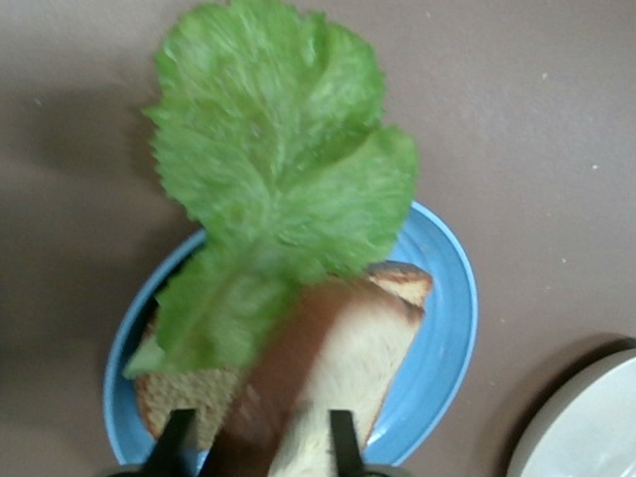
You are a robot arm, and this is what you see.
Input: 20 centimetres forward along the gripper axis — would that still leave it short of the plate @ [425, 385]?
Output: No.
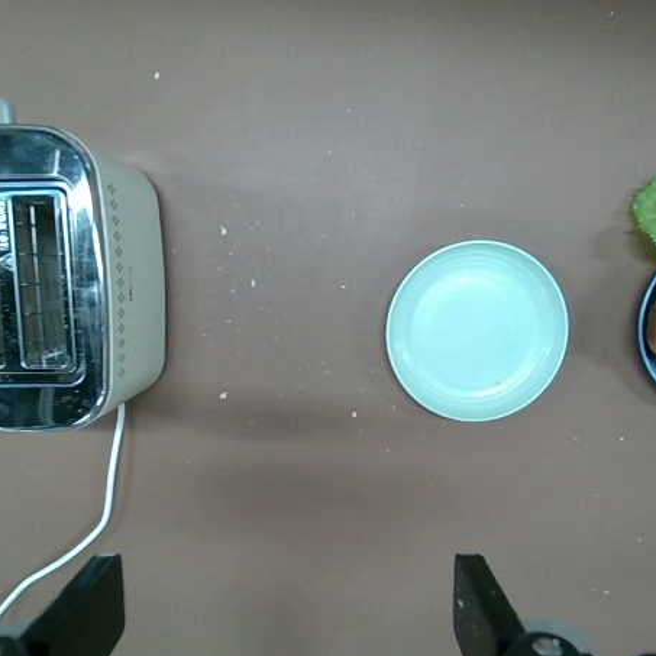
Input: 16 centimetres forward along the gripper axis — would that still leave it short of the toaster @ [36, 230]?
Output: Yes.
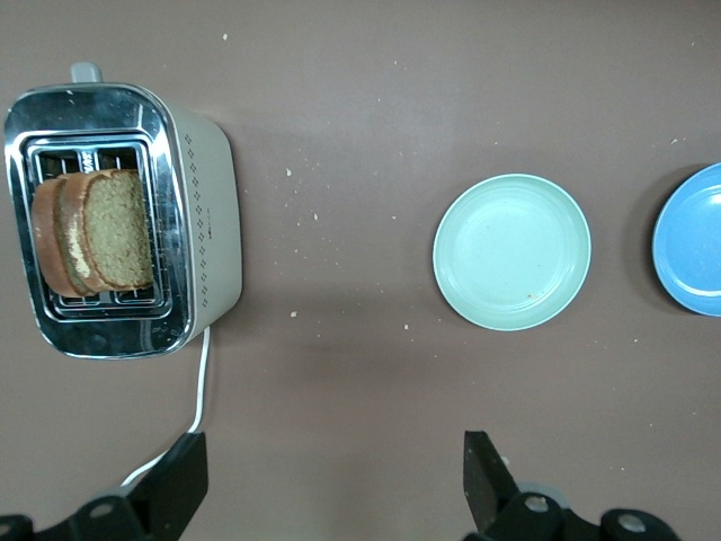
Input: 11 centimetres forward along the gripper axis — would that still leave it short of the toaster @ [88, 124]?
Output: Yes.
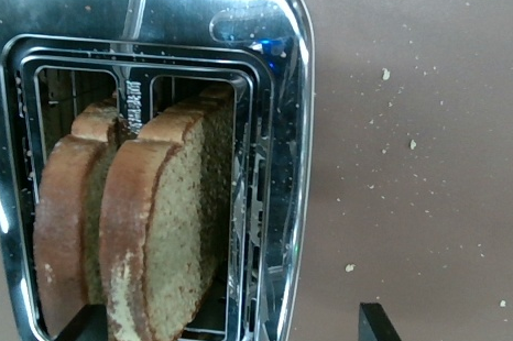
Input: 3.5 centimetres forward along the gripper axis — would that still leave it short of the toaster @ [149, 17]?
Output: No.
